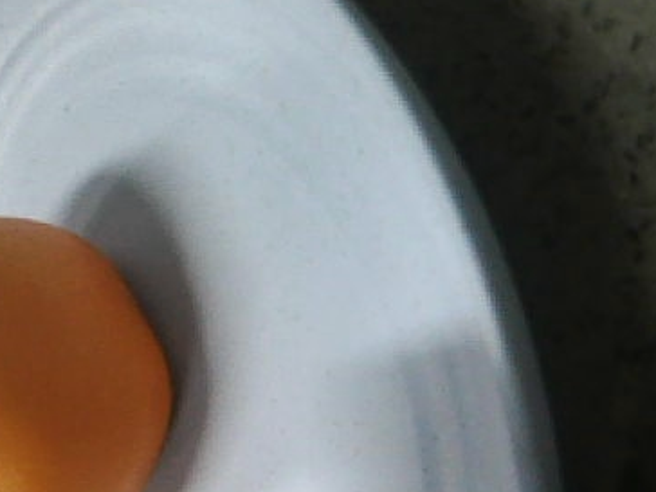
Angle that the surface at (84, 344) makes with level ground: 89 deg
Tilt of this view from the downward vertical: 42 deg
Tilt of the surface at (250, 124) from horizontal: 20 deg
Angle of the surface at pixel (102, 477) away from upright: 9 deg
